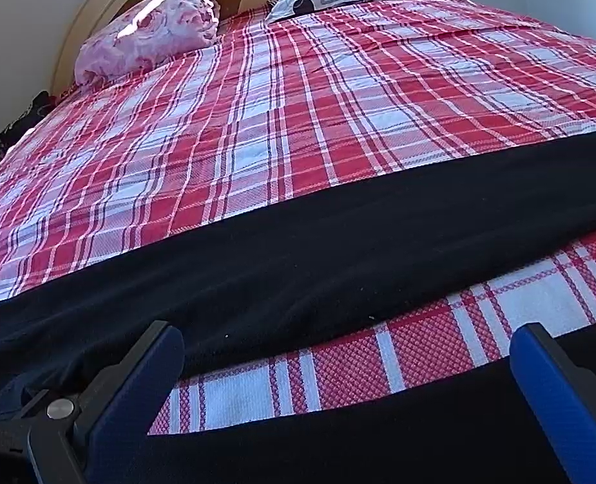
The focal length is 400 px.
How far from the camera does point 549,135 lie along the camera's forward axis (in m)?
0.314

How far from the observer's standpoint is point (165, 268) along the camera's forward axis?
31.7 cm

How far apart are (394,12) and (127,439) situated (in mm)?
1238

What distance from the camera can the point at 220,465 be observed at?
0.169 metres

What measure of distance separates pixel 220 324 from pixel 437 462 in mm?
150

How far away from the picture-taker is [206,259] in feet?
1.033

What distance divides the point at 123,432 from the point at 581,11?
2.100 m

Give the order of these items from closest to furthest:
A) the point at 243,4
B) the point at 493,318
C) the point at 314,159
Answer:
the point at 493,318 → the point at 314,159 → the point at 243,4

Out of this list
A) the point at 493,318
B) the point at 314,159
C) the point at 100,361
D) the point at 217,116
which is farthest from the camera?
the point at 217,116

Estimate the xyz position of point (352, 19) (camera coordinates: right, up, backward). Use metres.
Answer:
(0.144, 0.642, -1.011)

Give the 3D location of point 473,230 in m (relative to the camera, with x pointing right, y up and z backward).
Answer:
(0.110, 0.006, -0.232)

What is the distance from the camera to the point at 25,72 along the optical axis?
1.565m

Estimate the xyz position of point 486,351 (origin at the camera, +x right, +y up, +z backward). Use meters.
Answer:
(0.090, -0.055, -0.173)

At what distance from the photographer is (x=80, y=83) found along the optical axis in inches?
47.33

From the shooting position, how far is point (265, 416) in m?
0.189

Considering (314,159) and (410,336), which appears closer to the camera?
(410,336)

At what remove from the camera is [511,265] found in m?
0.201

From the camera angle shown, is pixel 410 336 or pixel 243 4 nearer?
pixel 410 336

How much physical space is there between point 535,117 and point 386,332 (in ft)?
1.086

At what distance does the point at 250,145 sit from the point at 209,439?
0.369 m

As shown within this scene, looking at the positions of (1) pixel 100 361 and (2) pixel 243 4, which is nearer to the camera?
(1) pixel 100 361

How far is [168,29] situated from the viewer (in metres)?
1.127

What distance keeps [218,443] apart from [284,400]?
0.041 m
